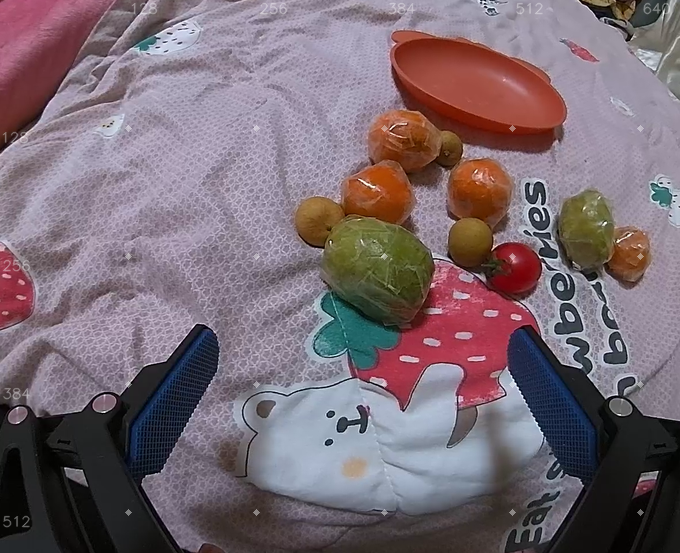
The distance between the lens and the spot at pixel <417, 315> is 17.4cm.
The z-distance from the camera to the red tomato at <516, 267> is 17.3cm.
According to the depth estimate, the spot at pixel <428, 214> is 20.3cm from the camera.
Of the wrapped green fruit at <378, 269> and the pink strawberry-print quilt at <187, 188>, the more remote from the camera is the pink strawberry-print quilt.
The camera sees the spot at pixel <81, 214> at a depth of 17.1cm.
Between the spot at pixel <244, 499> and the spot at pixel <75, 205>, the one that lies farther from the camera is the spot at pixel <75, 205>.
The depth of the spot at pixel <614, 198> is 21.2cm.
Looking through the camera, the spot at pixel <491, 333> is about 17.1cm away.
